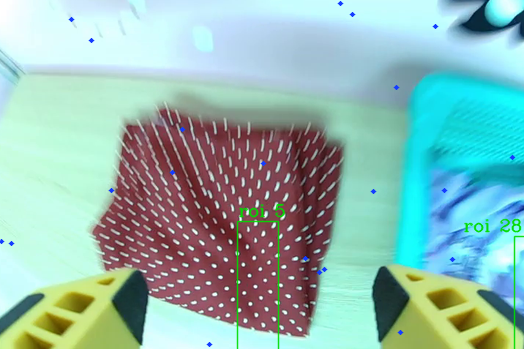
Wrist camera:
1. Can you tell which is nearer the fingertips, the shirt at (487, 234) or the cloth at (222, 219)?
The cloth.
